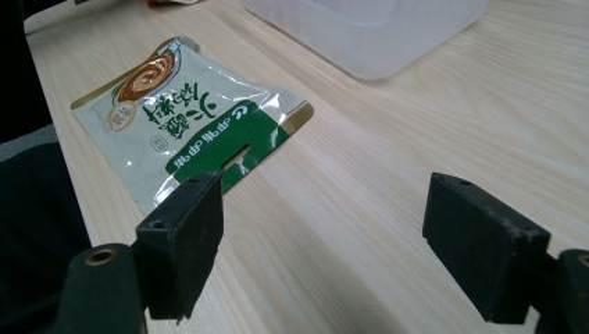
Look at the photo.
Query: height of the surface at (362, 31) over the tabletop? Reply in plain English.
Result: Relative to the tabletop, the height of the surface at (362, 31) is 1.9 inches.
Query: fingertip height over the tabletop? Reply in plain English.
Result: The fingertips are 2.2 inches off the tabletop.
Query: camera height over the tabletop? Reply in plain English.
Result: The lens's height over the tabletop is 5.9 inches.
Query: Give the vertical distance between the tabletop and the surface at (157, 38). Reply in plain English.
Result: Measured up from the tabletop, the surface at (157, 38) is at 0.0 inches.
